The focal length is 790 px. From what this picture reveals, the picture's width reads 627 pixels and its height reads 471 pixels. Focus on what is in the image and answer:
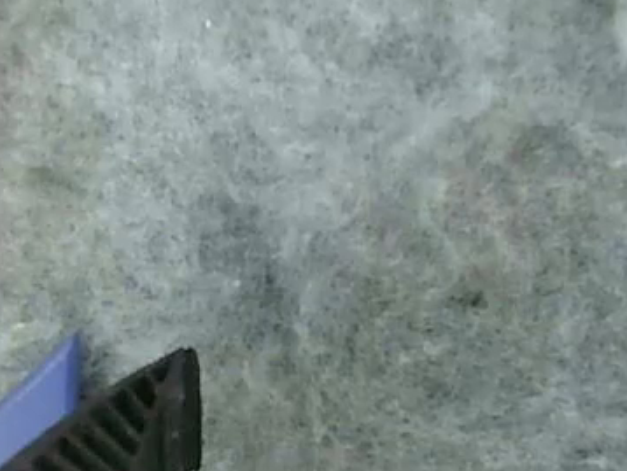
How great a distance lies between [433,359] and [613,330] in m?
0.033

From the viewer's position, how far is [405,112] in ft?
0.461

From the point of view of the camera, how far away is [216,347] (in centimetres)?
13.6

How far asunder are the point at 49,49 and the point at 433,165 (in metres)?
0.069

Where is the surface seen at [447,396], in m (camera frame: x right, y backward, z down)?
(0.023, -0.143, 0.028)

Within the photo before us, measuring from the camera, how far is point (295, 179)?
13.8cm

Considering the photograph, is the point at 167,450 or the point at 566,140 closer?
the point at 167,450

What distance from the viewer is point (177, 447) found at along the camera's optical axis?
0.111 meters

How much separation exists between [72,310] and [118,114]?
3.4 centimetres

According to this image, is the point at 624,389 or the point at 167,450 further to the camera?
the point at 624,389

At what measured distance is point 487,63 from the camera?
0.142m

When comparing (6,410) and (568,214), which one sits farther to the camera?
(568,214)

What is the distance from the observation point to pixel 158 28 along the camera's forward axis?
13.4cm

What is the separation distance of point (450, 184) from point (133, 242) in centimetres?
5.6

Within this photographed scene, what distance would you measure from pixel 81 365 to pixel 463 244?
0.227 ft

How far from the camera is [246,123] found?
137mm

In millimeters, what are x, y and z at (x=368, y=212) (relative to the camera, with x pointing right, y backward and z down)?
(10, -140, -4)

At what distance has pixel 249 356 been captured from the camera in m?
0.137

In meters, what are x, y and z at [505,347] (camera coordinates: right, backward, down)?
(0.034, -0.145, 0.020)

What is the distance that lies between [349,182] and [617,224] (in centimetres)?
4.8

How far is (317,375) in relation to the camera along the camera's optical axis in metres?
0.139
